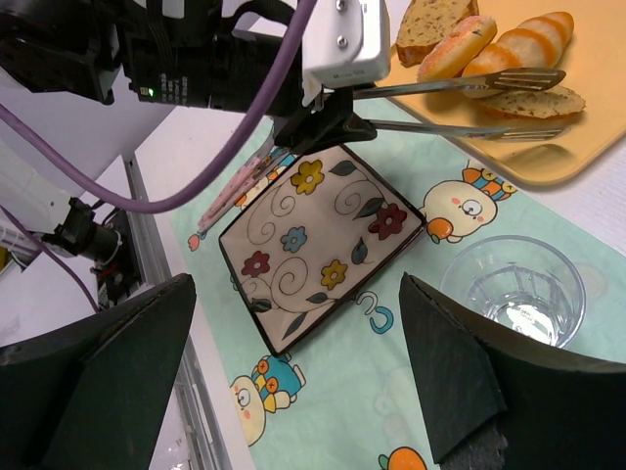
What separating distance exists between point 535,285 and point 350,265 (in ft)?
0.57

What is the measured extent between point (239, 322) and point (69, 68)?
1.035 feet

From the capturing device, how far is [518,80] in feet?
1.14

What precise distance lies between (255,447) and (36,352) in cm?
36.4

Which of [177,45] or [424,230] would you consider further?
[424,230]

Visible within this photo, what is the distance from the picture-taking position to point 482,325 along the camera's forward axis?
0.10 meters

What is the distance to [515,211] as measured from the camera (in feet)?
1.13

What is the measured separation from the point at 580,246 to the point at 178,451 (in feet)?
1.48

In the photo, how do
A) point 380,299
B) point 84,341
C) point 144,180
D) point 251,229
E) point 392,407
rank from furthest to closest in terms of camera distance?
point 144,180 → point 251,229 → point 380,299 → point 392,407 → point 84,341

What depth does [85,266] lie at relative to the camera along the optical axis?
29.34 inches

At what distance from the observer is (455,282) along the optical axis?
273 millimetres

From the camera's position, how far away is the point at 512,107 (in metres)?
0.36

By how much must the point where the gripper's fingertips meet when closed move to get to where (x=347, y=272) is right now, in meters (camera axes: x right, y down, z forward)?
(0.042, 0.017, 0.250)

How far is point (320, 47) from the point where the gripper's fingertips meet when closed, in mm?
135

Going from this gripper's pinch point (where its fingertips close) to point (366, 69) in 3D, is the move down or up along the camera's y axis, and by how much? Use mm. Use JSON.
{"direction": "up", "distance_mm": 111}

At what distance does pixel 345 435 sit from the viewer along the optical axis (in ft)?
1.12

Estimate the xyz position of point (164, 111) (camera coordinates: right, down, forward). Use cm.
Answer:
(-34.0, -29.6, 87.2)

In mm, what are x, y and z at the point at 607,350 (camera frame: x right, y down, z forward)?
(209, 77, 268)

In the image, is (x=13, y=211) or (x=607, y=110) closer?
(x=607, y=110)

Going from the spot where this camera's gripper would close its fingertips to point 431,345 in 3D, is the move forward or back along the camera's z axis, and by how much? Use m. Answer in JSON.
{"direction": "back", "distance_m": 0.037}

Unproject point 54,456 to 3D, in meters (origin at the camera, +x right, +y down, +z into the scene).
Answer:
(-0.048, 0.040, 0.070)

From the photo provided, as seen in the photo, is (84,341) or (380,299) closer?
(84,341)

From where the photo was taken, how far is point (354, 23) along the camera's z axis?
0.20 meters

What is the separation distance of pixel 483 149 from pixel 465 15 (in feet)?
0.61

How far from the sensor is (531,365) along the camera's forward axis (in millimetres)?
65

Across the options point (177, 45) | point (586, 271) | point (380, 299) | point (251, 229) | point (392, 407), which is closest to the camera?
point (177, 45)

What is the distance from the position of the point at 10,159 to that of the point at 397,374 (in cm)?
51.9
